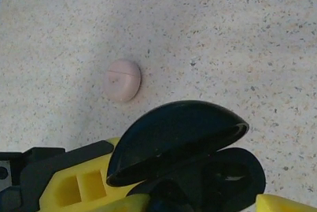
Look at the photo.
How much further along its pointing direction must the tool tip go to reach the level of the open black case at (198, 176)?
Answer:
Close to 1.1 cm.
